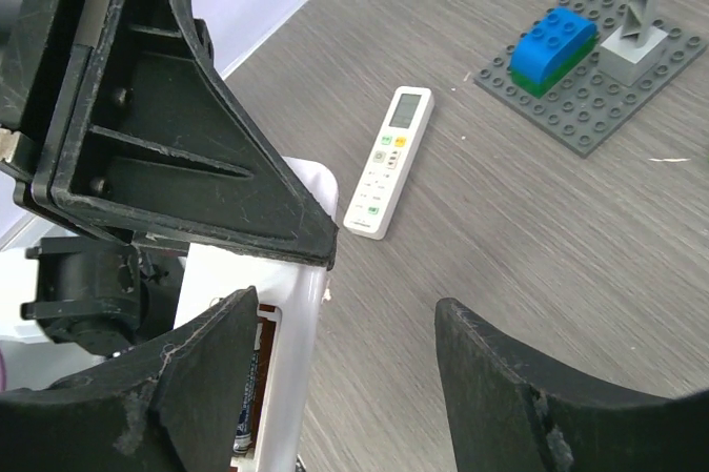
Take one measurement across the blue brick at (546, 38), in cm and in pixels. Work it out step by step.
Physical size ≈ 3.7 cm
Opposite edges: (535, 26), (565, 60)
Size in the image = √((565 − 535)² + (60 − 26)²) = 45 px
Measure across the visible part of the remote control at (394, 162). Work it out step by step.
Physical size ≈ 3.8 cm
Opposite edges: (371, 153), (409, 168)
Size in the image = √((409 − 371)² + (168 − 153)²) = 41 px
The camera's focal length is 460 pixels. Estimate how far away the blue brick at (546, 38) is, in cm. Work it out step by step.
Depth = focal length × physical size / size in the image = 460 × 3.7 / 45 = 37.8 cm
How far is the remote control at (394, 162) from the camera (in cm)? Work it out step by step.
Depth = focal length × physical size / size in the image = 460 × 3.8 / 41 = 42.6 cm
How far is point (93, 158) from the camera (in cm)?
13.2
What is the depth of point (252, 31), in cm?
57.6
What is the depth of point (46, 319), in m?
0.323
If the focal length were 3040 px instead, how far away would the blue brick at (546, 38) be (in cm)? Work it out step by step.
Depth = focal length × physical size / size in the image = 3040 × 3.7 / 45 = 250.0 cm
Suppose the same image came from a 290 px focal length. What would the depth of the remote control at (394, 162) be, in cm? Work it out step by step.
Depth = focal length × physical size / size in the image = 290 × 3.8 / 41 = 26.9 cm
